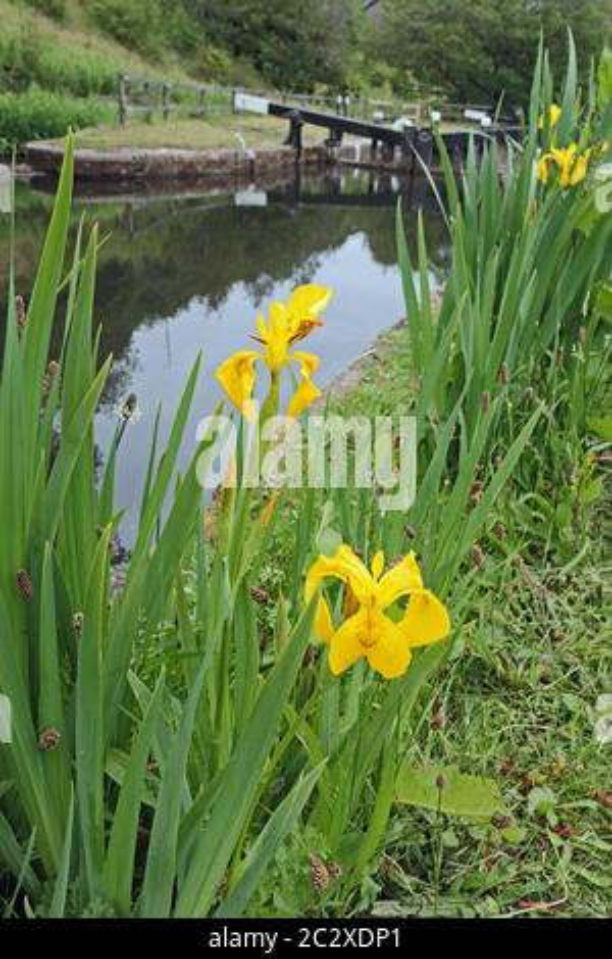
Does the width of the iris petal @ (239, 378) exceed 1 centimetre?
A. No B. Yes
B. Yes
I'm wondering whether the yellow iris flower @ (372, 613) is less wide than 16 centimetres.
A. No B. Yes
B. Yes
